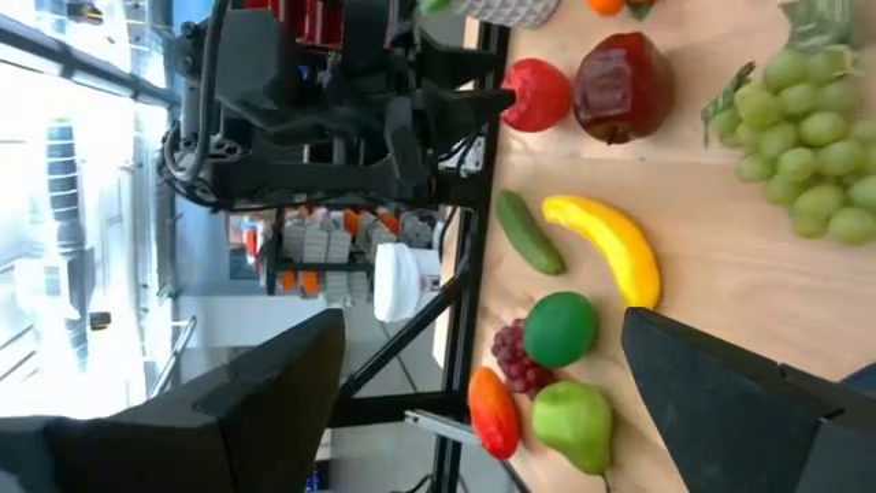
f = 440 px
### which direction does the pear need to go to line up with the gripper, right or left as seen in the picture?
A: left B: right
A

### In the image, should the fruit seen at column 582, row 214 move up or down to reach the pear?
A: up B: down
B

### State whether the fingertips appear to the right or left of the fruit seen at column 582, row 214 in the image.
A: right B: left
B

